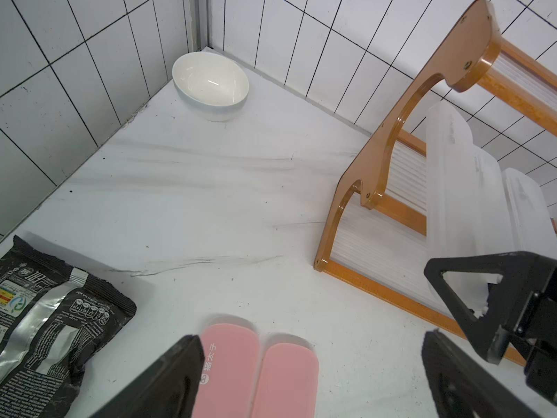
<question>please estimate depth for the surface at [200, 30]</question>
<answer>Roughly 52.9 cm from the viewpoint.</answer>
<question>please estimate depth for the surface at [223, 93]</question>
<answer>Roughly 47.0 cm from the viewpoint.</answer>
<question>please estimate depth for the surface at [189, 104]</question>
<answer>Roughly 42.3 cm from the viewpoint.</answer>
